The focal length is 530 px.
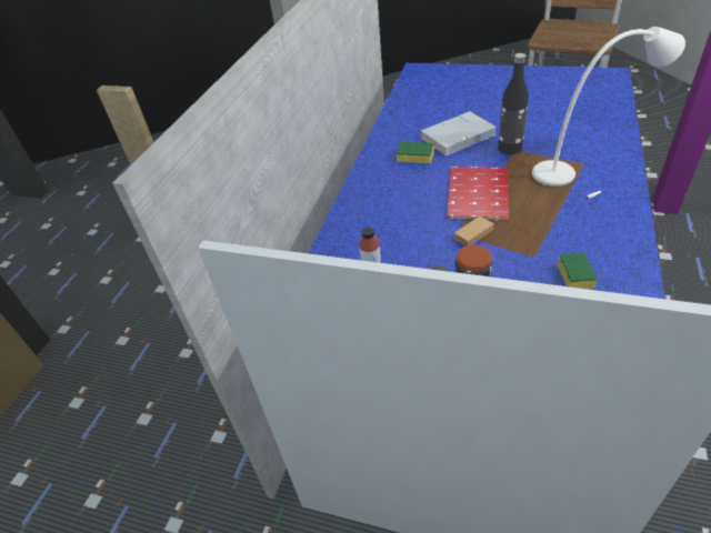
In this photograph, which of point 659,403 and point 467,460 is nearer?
point 659,403

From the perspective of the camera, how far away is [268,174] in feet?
4.611

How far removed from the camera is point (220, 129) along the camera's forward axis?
3.797 feet

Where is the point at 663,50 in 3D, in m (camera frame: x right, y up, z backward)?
(0.813, 0.570, -1.410)

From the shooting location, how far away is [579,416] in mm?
975

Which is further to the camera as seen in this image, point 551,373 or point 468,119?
point 468,119

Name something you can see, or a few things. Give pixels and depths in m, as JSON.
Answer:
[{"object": "sponge", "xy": [414, 152], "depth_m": 1.696}, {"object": "book", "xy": [458, 133], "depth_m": 1.757}, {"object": "bottle", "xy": [369, 247], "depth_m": 1.312}]

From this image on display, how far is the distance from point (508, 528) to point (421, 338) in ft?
2.479

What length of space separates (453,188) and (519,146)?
0.288 m

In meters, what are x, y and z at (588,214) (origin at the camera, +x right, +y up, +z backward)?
(0.629, 0.140, -1.447)

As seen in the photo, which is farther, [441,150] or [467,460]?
[441,150]

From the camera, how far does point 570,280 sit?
1.238 meters

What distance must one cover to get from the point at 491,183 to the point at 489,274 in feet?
1.549

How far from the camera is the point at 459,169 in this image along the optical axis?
5.384 ft

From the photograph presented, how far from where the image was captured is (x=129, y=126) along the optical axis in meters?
2.430

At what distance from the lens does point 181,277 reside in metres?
1.088

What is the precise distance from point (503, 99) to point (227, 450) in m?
1.480

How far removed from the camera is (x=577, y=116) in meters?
1.822
